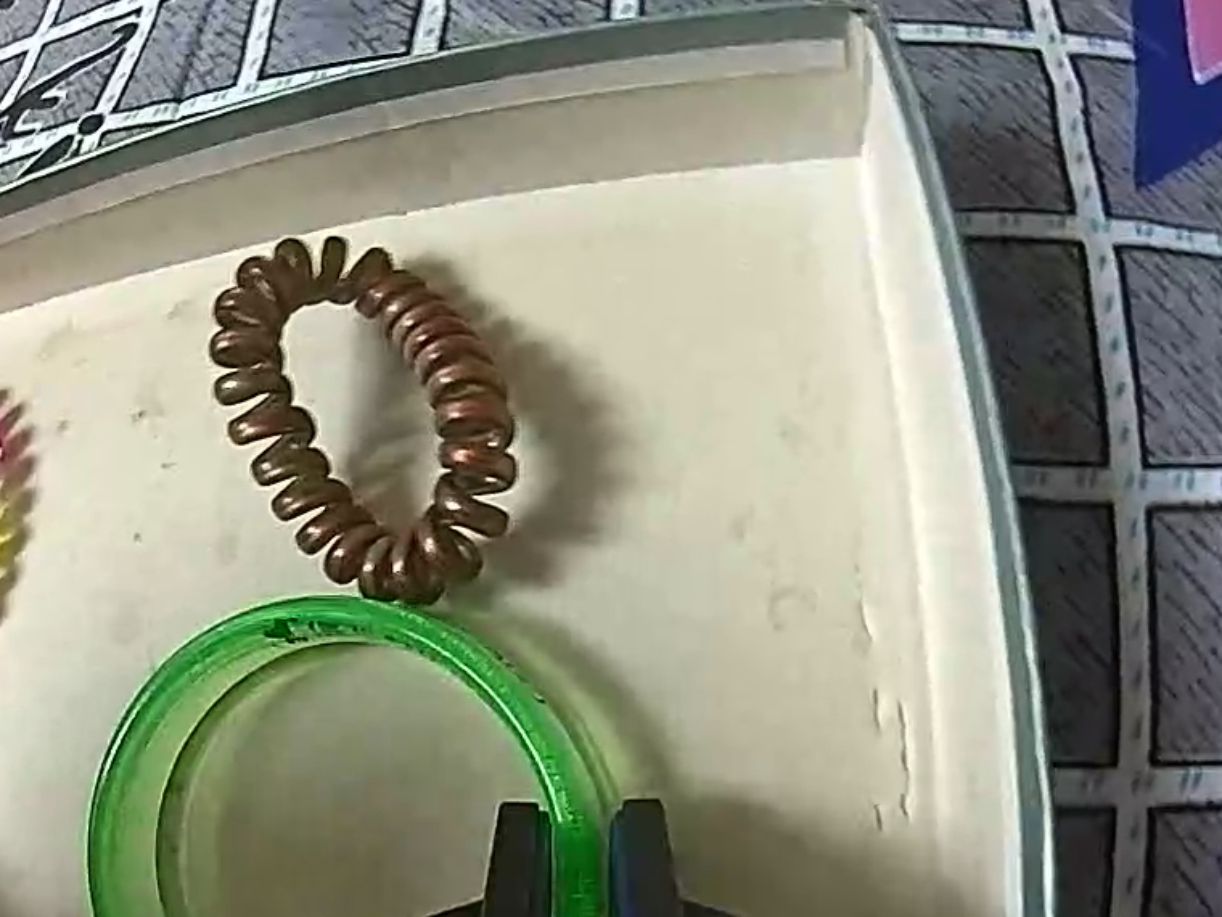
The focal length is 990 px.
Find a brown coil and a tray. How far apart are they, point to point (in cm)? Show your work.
Brown coil: pixel (359, 552), depth: about 13.6 cm
Tray: pixel (761, 567), depth: about 13.5 cm
Gap across the image: about 5.6 cm
Depth gap = 13.6 - 13.5 = 0.1 cm
Straight-line distance = sqrt(gap across the image^2 + depth gap^2) = sqrt(5.6^2 + 0.1^2) = 5.6 cm
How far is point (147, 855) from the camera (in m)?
0.142
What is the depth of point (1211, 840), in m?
0.114
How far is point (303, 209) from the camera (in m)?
0.155
